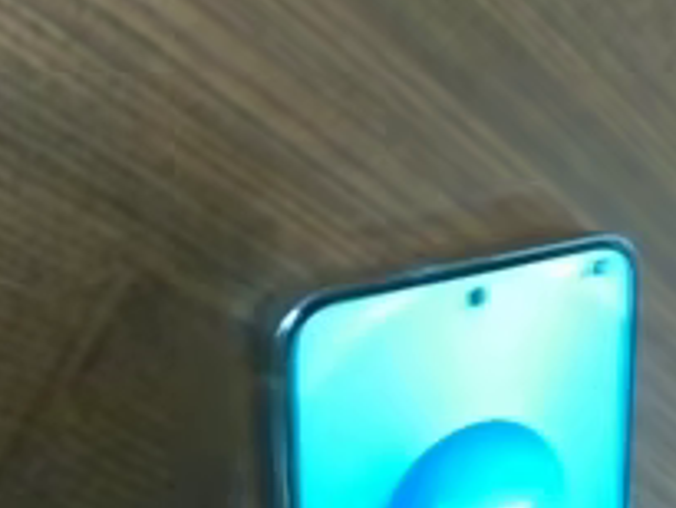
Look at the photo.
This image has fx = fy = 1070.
Query: which is nearer, pixel (4,450) or pixel (598,143)
Result: pixel (4,450)
Query: which is nearer, pixel (562,265) or pixel (196,196)
Result: pixel (196,196)
Query: which is nearer, pixel (647,209) or pixel (64,338)
Result: pixel (64,338)
Query: How much distance separates the camera from pixel (558,61) in cm? Leave out the unit.
Result: 18.6
Query: How far does pixel (562,265) sit from pixel (598,143) in cm? Leave out the unit.
Result: 2.7
